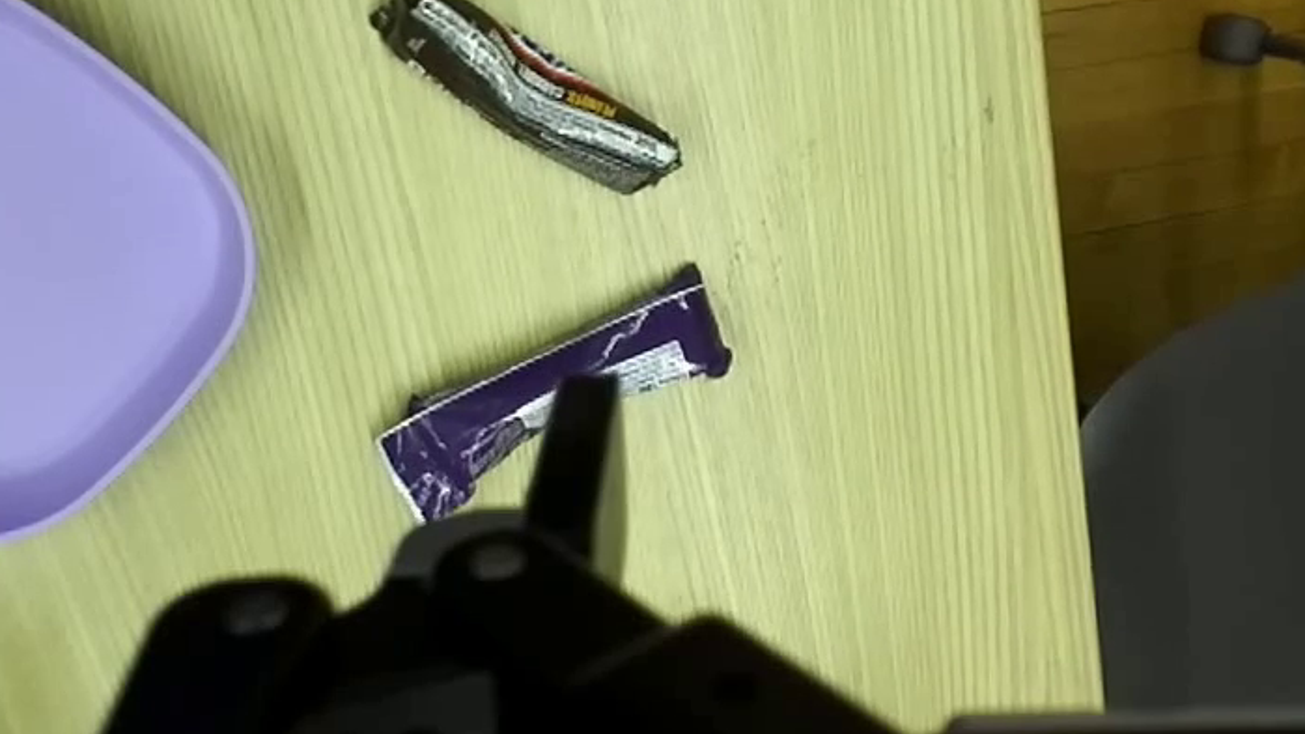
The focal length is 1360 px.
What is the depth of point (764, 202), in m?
0.574
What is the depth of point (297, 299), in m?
0.534
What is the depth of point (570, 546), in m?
0.121
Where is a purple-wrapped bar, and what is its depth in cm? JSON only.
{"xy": [462, 428], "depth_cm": 53.9}
